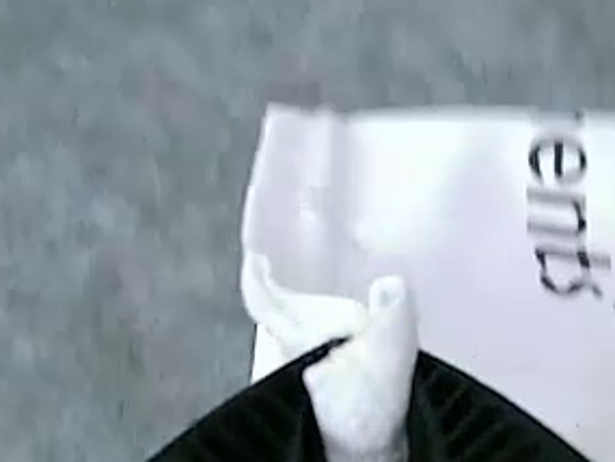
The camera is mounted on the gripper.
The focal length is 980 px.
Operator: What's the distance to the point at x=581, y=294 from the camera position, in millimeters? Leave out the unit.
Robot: 215
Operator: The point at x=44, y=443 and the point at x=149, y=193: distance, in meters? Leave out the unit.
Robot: 0.066
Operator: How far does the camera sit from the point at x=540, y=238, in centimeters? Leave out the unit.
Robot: 22.0
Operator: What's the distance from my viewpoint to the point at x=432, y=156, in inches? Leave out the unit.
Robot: 9.0
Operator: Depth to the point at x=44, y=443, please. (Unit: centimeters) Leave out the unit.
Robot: 24.8
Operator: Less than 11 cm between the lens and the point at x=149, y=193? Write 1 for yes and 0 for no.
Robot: 0
